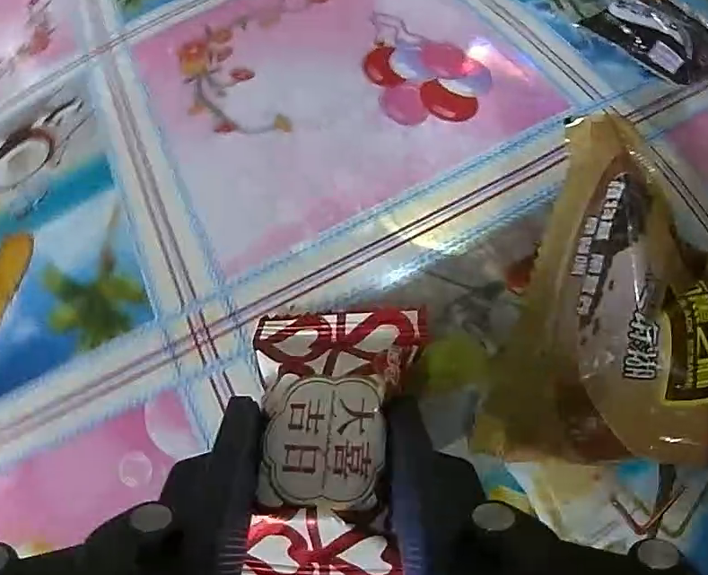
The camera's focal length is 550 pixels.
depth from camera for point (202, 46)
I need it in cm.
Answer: 20 cm
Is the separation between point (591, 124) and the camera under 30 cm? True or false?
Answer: True
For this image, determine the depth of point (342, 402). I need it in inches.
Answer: 5 in
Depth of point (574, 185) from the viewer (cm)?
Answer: 12 cm
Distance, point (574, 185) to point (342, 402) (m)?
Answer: 0.07 m
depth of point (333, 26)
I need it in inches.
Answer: 8 in
